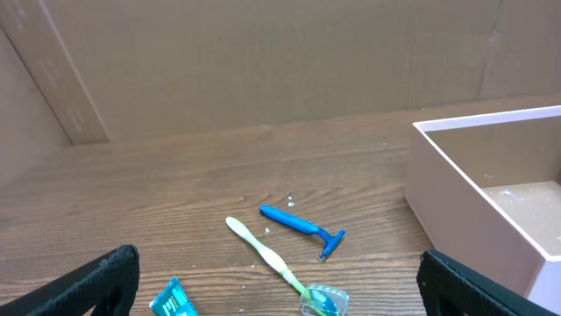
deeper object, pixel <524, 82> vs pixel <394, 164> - pixel <524, 82>
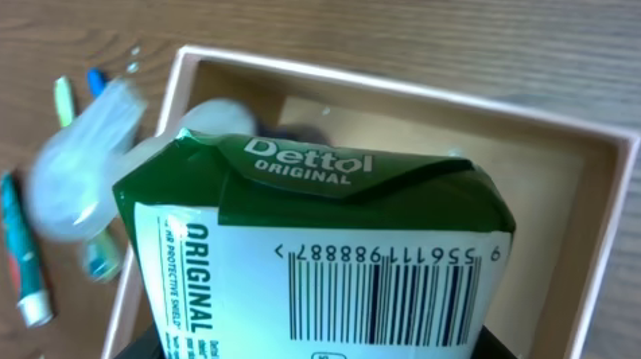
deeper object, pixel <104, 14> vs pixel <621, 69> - pixel <104, 14>
